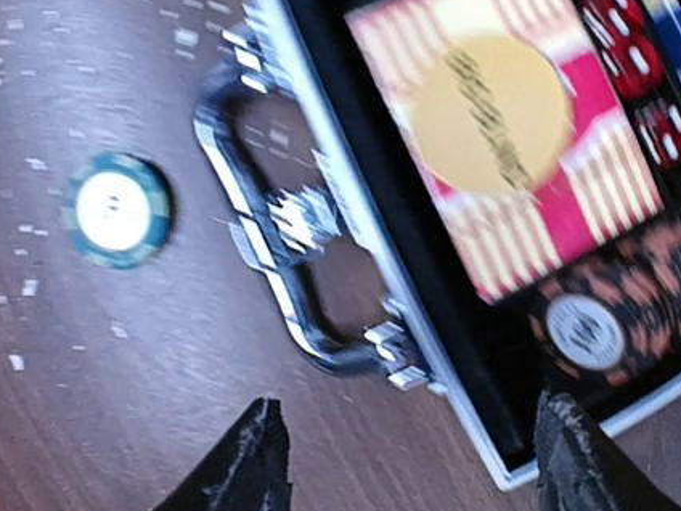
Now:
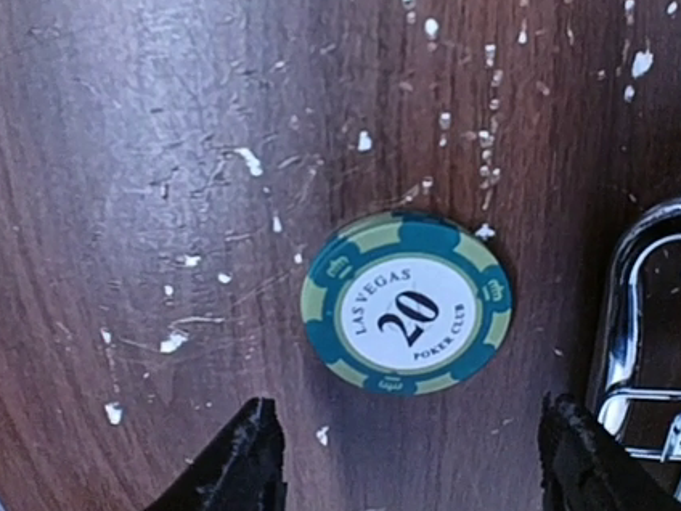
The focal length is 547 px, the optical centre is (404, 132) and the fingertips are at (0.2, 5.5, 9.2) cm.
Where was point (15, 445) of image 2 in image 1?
out of view
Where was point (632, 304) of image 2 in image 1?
[230, 143]
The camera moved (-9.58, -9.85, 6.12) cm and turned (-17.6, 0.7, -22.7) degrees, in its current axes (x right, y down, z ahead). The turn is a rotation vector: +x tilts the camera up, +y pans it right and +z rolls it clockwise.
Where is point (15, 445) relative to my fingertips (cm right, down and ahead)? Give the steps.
Match in image 1: out of view, so can't triangulate
Estimated depth ≈ 11.2 cm
Right of the camera ≈ -11.4 cm
Down from the camera ≈ 9.1 cm
From the fingertips = (right, down, depth) − fingertips = (-11.4, 9.1, 11.2) − (0.2, 5.5, 9.2) = (-11.6, 3.6, 2.0) cm
Between the fingers? no
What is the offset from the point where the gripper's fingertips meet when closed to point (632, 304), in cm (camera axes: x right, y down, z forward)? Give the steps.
Match in image 1: (230, 143)
Lens distortion: too large to triangulate
Estimated depth ≈ 9.8 cm
Right of the camera ≈ 4.5 cm
Down from the camera ≈ 3.4 cm
From the fingertips = (right, down, depth) − fingertips = (4.5, 3.4, 9.8) − (0.2, 5.5, 9.2) = (4.3, -2.1, 0.6) cm
Between the fingers? maybe
